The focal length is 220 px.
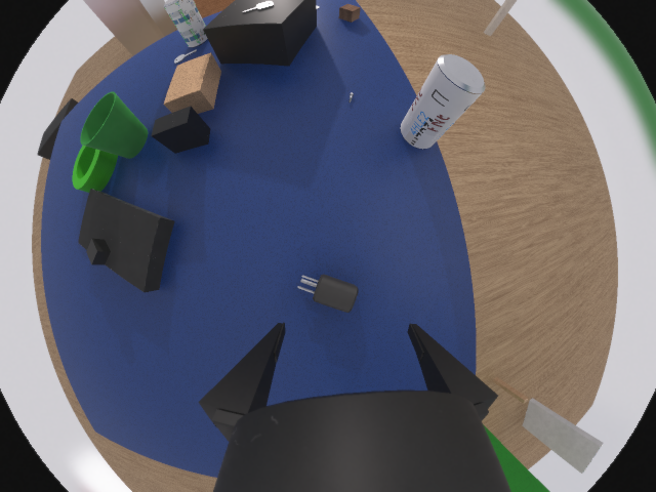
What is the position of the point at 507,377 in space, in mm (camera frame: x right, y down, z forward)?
(1480, 1083, 1172)

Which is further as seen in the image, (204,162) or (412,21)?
(412,21)

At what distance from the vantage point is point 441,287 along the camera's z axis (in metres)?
0.256

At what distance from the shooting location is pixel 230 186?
25.8 centimetres

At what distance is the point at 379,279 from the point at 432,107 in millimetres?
202

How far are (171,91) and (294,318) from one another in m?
0.368

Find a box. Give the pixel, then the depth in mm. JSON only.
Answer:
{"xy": [181, 130], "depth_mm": 211}

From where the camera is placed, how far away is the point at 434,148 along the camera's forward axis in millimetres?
265

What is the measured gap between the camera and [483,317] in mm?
1194

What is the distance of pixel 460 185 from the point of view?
1232 mm

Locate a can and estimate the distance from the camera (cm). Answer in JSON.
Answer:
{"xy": [442, 100], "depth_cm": 16.2}

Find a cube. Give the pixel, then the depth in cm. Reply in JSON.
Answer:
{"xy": [97, 251], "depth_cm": 19.1}

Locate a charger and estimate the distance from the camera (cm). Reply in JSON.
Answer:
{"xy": [332, 292], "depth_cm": 22.1}

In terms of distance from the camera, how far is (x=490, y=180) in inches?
48.80

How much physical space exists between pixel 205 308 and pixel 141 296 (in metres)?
0.124

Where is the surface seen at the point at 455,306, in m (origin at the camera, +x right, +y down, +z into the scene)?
(0.170, 0.081, 0.255)

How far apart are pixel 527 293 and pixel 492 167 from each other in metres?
1.004

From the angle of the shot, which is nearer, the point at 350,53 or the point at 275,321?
the point at 275,321

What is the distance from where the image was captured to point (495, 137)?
1.260 metres

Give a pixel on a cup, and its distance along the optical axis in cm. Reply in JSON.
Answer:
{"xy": [117, 129], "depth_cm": 18.6}

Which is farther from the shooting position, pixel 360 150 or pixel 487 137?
pixel 487 137

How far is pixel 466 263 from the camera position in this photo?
0.258m

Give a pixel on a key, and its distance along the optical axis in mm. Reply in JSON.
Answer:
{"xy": [261, 6], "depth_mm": 180}
